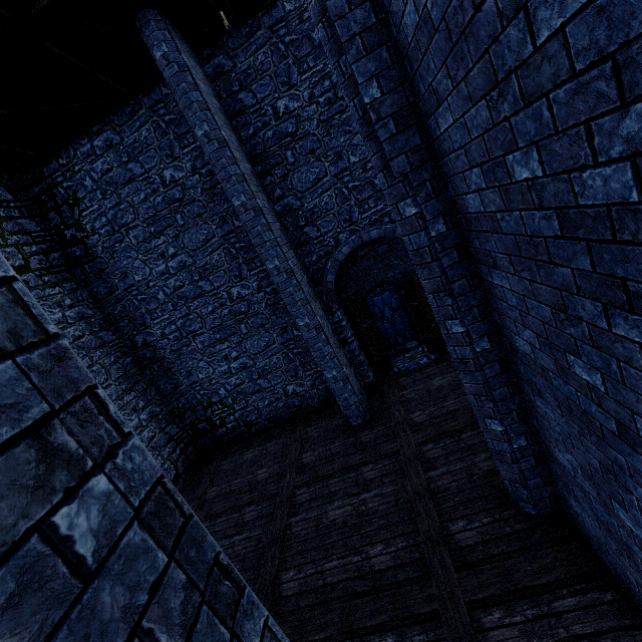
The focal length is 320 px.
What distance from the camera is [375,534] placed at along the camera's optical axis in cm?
548

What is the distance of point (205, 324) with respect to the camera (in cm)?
977

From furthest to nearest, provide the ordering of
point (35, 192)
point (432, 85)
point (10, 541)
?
1. point (35, 192)
2. point (432, 85)
3. point (10, 541)

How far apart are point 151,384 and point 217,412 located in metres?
2.23

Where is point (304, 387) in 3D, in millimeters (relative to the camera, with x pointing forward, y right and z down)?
(10148, -523, 2109)

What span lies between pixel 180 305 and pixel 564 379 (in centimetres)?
942

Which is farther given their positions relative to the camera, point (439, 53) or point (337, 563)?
point (337, 563)

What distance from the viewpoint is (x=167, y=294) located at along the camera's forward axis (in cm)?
957

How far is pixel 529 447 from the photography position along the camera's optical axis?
4207 millimetres

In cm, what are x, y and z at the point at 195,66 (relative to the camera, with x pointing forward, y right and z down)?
(692, -271, -548)

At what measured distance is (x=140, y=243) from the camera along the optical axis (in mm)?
9172

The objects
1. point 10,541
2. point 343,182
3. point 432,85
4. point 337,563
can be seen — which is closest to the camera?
point 10,541

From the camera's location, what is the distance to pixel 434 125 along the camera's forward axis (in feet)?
9.66

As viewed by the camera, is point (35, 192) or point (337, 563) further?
point (35, 192)

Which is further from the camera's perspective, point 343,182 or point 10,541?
point 343,182

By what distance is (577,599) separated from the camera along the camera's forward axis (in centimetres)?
362

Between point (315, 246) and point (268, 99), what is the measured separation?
368 centimetres

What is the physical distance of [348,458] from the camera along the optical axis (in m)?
7.45

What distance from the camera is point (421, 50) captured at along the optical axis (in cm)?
254

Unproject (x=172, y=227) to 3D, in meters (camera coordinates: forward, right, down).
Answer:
(8.97, -4.16, -2.62)

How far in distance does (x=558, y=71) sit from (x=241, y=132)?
27.1ft

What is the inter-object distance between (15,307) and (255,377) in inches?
375

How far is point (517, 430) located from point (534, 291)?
2.49m
